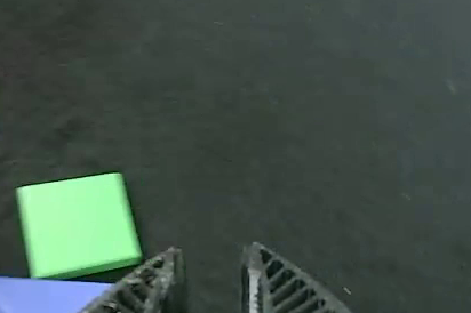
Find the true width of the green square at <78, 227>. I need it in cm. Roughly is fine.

4 centimetres.

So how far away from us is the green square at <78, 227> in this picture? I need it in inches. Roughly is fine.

7 inches.

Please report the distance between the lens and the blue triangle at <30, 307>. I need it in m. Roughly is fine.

0.16 metres.

